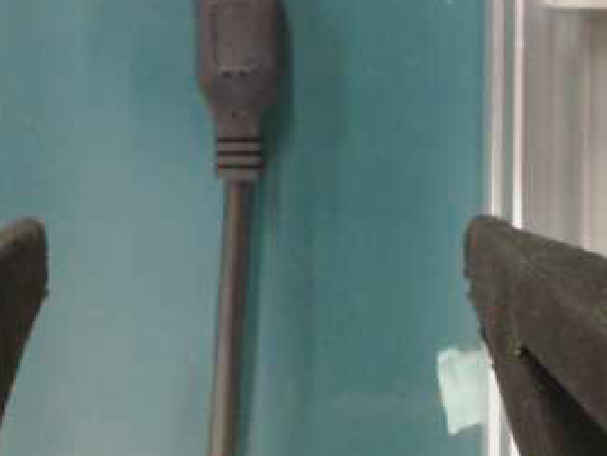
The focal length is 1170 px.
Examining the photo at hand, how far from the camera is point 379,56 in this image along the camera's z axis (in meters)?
0.220

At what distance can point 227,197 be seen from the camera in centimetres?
22.2

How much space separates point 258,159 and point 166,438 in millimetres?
60

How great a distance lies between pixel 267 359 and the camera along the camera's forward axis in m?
0.230

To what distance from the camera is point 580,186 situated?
200 millimetres

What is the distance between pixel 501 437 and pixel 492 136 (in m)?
0.054

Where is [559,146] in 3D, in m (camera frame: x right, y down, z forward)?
(0.043, -0.014, 0.199)

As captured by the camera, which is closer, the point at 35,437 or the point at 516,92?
the point at 516,92

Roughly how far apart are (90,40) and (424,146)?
0.216ft

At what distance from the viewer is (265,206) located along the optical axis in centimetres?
22.5

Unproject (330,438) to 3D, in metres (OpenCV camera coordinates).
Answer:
(0.005, 0.042, 0.233)

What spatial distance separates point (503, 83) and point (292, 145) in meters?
0.042

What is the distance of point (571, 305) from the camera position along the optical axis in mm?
116

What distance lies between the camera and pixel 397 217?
0.226m

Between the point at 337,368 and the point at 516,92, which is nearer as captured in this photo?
the point at 516,92

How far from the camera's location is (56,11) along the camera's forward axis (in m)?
0.217

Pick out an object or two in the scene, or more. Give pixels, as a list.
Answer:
- USB cable (231, 355)
